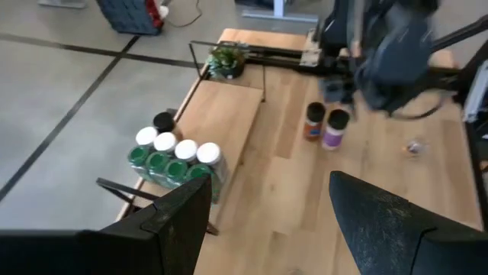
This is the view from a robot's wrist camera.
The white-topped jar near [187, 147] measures 1.7 in across.
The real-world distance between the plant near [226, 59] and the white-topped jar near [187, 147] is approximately 14.2 in.
